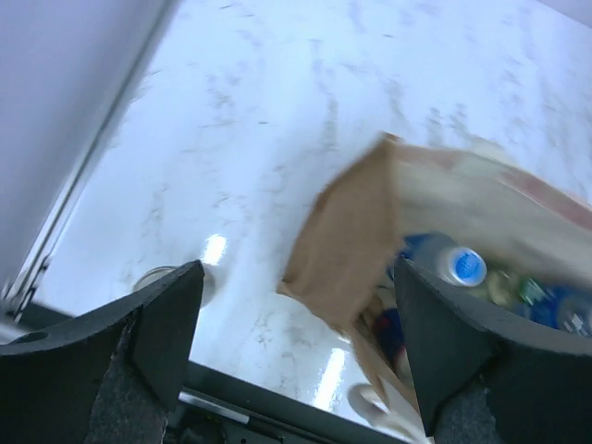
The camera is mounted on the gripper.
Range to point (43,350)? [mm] 62 mm
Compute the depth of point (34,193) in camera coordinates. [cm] 45.0 cm
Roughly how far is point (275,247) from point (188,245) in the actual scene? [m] 0.113 m
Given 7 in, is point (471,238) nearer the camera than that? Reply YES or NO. NO
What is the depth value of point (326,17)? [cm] 52.8 cm
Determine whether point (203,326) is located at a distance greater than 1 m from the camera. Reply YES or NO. NO
